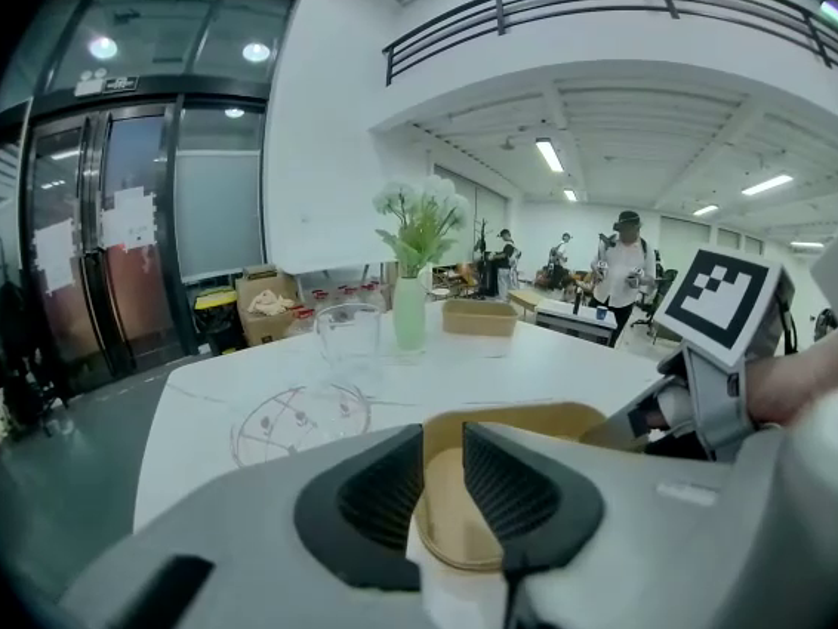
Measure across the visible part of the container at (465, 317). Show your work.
Actual size ≈ 14.8 cm
Edge pixels: (442, 315), (515, 320)
Size in pixels = √((515 − 442)² + (320 − 315)²) = 73 px
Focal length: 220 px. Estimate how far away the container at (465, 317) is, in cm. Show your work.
Distance from the camera = focal length × actual size / size in pixels = 220 × 14.8 / 73 = 44.6 cm
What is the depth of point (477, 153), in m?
3.502
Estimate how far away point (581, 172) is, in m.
3.405
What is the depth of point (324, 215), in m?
2.179
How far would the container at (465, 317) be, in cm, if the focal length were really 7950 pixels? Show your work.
Distance from the camera = focal length × actual size / size in pixels = 7950 × 14.8 / 73 = 1611.8 cm
